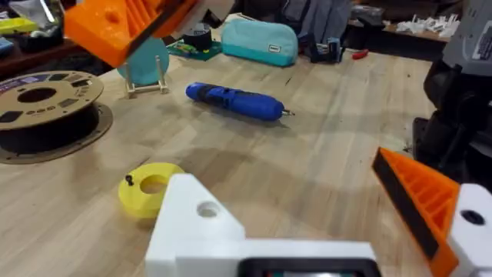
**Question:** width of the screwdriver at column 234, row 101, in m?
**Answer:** 0.05

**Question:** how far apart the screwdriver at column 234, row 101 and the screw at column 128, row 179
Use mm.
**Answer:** 246

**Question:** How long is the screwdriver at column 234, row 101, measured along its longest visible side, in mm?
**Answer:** 213

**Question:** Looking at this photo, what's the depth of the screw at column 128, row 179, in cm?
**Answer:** 36

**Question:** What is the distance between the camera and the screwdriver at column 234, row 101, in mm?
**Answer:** 531

